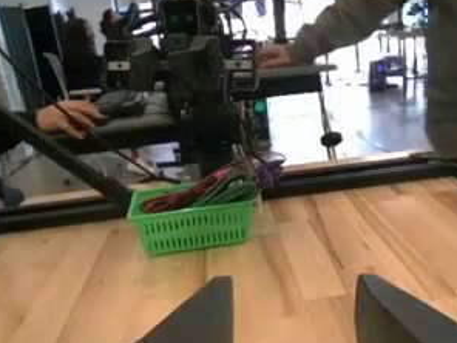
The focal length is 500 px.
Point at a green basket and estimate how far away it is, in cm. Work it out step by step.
Location: (204, 227)
Opposite edges: (133, 225), (252, 207)
Size in the image = √((252 − 133)² + (225 − 207)²) = 120 px
Actual size ≈ 13.6 cm
Depth = focal length × actual size ÷ size in the image = 500 × 13.6 ÷ 120 = 56.7 cm
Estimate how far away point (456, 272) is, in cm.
49.7
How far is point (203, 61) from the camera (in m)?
0.526
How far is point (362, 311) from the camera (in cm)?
10.0
